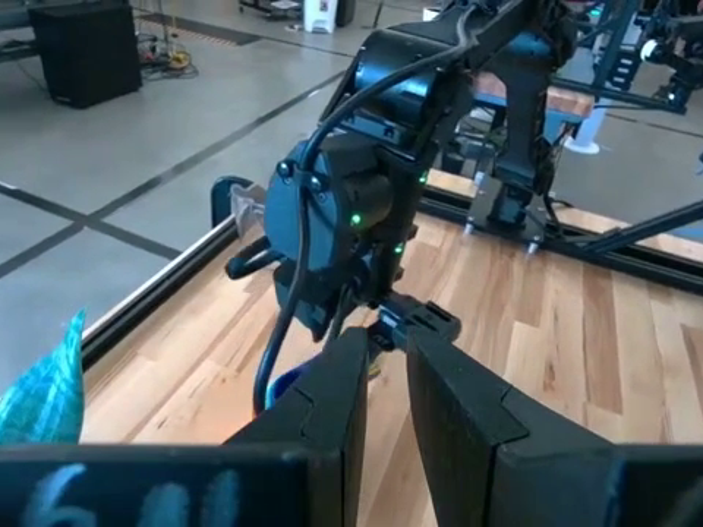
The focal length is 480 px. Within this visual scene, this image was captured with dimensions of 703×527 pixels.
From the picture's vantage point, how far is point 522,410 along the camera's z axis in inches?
2.64

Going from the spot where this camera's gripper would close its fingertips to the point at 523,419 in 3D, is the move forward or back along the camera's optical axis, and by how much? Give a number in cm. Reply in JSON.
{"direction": "back", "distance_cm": 4.5}

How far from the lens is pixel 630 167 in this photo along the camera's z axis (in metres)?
3.161

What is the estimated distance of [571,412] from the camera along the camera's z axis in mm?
517

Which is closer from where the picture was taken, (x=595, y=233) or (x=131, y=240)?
(x=595, y=233)

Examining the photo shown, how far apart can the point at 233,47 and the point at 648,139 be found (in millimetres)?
3856

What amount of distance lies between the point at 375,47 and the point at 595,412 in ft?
1.473

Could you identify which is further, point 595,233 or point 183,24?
point 183,24

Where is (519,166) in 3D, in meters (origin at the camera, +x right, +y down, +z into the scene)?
(0.246, -0.143, 0.697)

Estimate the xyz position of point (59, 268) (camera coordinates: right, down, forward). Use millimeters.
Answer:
(-1186, 21, 1906)

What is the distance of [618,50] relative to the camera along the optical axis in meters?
1.559

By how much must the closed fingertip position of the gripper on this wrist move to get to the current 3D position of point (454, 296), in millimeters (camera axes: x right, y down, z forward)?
(133, 26, 547)

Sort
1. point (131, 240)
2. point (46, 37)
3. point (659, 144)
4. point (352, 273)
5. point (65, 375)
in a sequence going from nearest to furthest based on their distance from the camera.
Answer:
point (65, 375) < point (352, 273) < point (131, 240) < point (46, 37) < point (659, 144)

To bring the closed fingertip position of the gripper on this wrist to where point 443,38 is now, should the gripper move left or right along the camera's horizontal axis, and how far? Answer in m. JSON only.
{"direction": "right", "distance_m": 0.051}

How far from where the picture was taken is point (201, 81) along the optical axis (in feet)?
12.730

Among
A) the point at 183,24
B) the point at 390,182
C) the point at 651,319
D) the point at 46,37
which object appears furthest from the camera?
the point at 183,24

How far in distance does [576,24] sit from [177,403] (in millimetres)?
535

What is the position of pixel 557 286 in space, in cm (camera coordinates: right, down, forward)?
(30.4, 3.4, 70.2)

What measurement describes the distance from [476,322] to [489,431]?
57.6 cm

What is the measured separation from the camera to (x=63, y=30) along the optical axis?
2887 millimetres

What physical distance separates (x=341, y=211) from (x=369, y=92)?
0.083m

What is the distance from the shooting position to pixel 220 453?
3.5 cm

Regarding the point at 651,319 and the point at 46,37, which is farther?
the point at 46,37

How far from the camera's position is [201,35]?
16.589 ft

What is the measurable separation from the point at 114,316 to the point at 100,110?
3.228 m

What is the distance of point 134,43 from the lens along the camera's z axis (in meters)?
3.358

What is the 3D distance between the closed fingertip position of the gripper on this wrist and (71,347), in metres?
0.200
